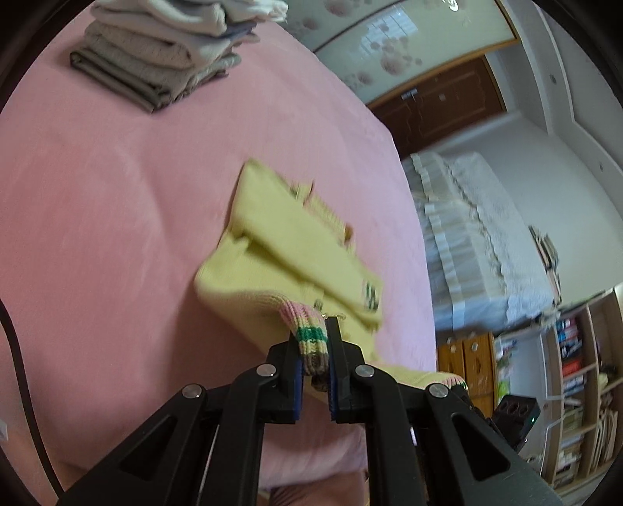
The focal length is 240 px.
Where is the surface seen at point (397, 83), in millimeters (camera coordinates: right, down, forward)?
(789, -1630, 1600)

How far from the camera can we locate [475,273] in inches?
45.24

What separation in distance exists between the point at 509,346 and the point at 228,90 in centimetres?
186.2

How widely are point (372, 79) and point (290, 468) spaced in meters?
2.425

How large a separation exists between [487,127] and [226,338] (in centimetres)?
353.7

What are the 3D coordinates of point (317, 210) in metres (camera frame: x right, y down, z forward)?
(0.013, -0.092, 0.400)

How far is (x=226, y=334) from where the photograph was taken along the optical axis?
0.222 meters

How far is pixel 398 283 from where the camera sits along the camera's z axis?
1.909 ft

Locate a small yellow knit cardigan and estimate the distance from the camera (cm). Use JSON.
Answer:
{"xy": [273, 249], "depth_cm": 28.4}

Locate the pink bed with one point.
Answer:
[97, 218]

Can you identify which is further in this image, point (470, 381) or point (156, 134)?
point (470, 381)

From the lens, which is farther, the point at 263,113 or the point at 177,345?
the point at 263,113

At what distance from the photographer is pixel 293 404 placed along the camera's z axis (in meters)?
0.069

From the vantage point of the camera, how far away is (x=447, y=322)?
1195 millimetres

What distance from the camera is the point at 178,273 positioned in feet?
0.670

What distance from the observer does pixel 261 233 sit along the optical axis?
0.275m

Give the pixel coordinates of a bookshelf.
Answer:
[576,374]

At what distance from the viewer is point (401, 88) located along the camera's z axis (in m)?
1.611

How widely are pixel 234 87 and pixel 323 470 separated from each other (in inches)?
26.56

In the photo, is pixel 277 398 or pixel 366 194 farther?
pixel 366 194
